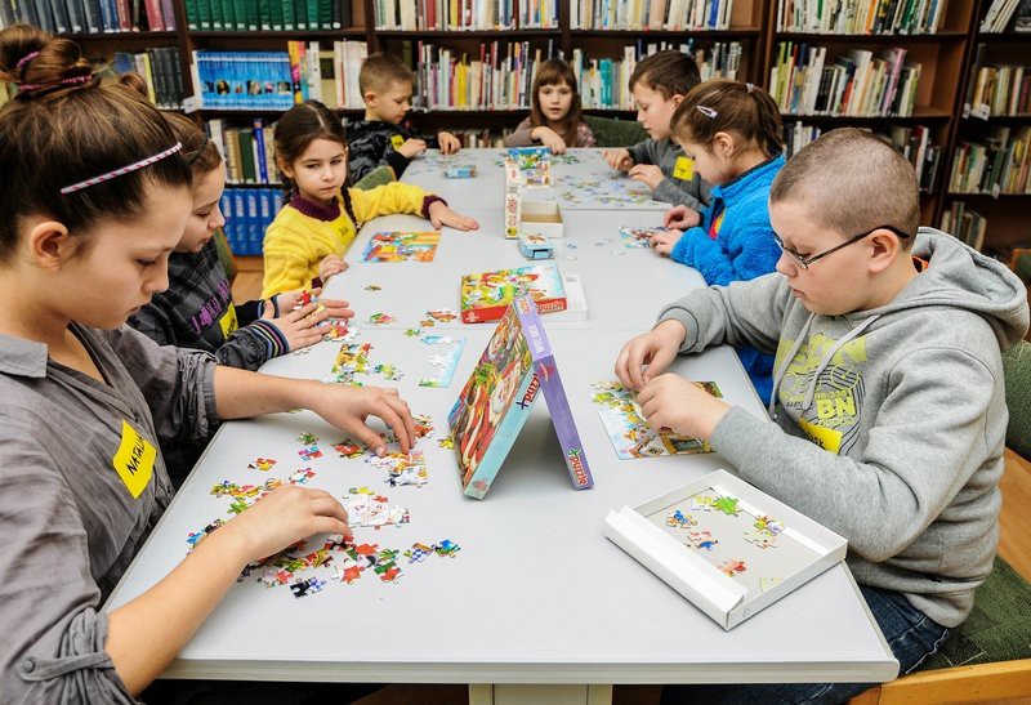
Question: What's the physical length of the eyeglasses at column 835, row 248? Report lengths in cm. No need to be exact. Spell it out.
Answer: thirteen centimetres

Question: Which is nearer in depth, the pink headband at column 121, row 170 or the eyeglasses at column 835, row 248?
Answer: the pink headband

